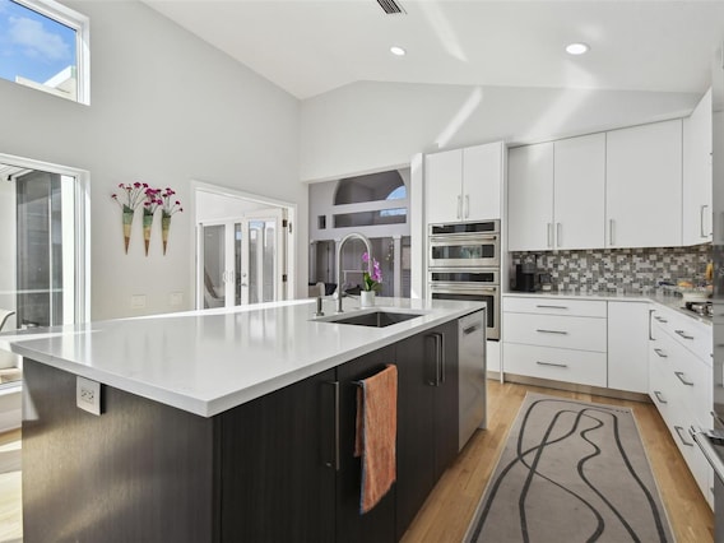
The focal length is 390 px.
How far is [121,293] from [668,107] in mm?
4706

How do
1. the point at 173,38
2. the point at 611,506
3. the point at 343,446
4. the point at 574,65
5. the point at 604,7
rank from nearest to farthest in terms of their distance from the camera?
1. the point at 343,446
2. the point at 611,506
3. the point at 604,7
4. the point at 574,65
5. the point at 173,38

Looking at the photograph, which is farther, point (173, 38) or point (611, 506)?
point (173, 38)

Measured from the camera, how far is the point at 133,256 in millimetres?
3375

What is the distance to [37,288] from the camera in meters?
2.92

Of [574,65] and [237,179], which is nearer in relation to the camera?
[574,65]

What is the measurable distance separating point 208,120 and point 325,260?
3159mm

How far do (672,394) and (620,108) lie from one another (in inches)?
92.3

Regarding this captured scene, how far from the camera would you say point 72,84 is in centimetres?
302

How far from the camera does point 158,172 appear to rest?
3.57m

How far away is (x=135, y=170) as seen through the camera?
3.38 meters

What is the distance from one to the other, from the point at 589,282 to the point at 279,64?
13.2 feet

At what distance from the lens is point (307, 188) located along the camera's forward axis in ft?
18.2

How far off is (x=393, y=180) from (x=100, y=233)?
405 centimetres

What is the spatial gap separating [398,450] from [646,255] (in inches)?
130

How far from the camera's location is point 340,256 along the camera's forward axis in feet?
6.92

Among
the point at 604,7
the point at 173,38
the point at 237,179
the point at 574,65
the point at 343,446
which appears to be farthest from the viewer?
the point at 237,179

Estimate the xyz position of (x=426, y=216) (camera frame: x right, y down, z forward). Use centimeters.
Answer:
(69, -60, 423)

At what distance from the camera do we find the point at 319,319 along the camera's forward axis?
6.03 feet

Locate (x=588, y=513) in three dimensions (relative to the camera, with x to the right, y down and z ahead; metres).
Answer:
(1.01, 1.08, 1.77)

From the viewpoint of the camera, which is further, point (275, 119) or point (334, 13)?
point (275, 119)

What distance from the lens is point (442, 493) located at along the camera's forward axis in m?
1.91

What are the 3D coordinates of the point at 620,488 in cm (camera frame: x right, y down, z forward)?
(127, 107, 195)
